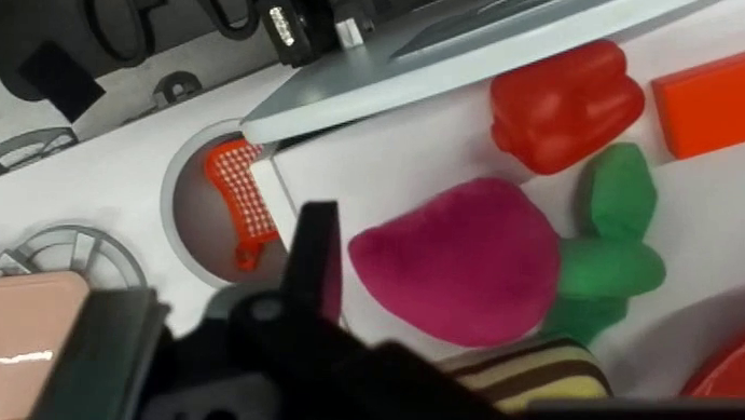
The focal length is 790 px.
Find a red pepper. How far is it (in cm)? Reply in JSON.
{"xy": [568, 99], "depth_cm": 25.1}
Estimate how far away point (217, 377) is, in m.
0.111
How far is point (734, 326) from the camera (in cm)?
30.4
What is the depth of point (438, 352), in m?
0.312
